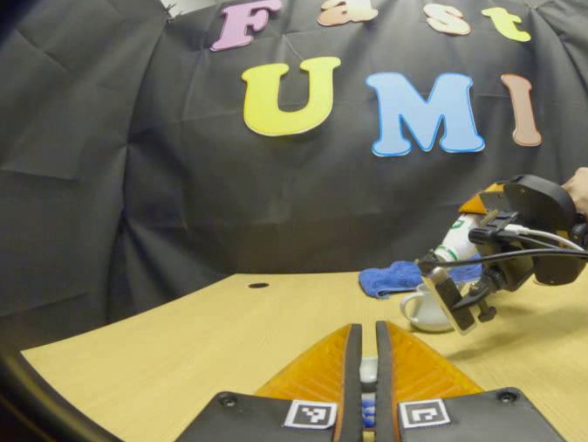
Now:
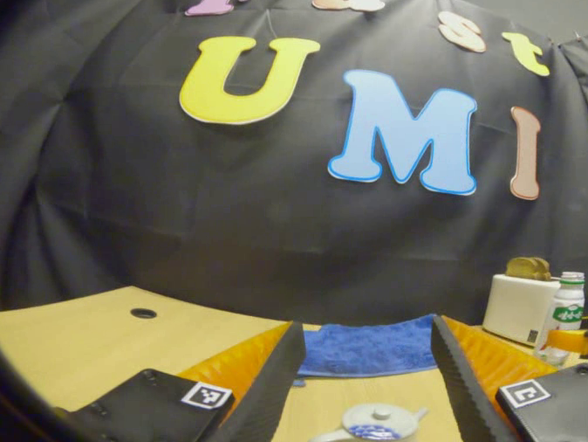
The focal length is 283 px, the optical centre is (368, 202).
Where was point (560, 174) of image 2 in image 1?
[557, 120]
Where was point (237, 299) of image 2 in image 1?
[327, 258]
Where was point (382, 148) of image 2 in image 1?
[408, 129]
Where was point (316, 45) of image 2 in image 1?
[337, 60]
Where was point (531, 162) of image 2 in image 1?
[528, 115]
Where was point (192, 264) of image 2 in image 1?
[287, 239]
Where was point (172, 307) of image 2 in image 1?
[276, 278]
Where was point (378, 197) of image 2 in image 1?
[413, 164]
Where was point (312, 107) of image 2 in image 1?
[349, 108]
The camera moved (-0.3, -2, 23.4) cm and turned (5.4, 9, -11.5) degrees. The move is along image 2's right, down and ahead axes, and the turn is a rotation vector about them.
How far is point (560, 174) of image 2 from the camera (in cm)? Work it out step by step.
Match in image 1: (557, 120)
Lens distortion: too large to triangulate
Depth by eye ≈ 77.0 cm
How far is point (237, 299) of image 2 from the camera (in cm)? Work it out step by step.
Match in image 1: (327, 258)
Lens distortion: too large to triangulate
Depth by eye ≈ 54.8 cm
